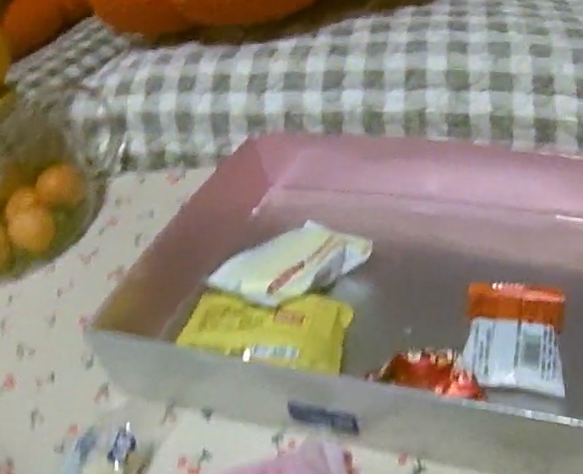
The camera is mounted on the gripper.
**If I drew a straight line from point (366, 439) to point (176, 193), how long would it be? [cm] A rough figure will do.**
about 29 cm

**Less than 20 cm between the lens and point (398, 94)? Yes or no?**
no

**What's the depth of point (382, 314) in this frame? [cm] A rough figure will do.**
about 33 cm

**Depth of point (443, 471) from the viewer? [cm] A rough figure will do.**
about 24 cm

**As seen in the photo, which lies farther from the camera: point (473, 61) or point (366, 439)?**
point (473, 61)

